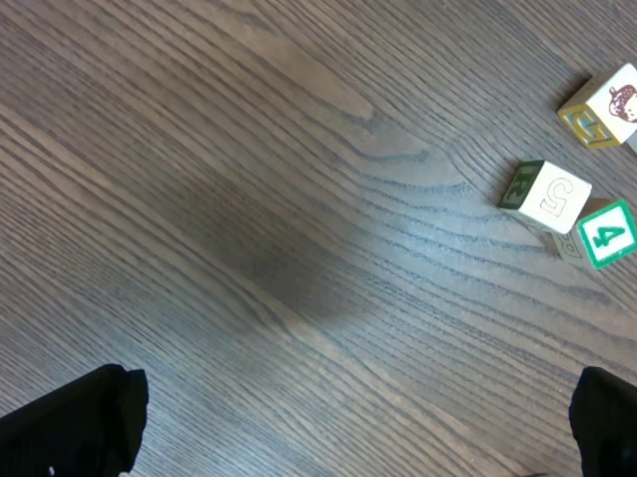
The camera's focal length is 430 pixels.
open gripper how much for the pale picture cube located at [546, 196]? -> about 38mm
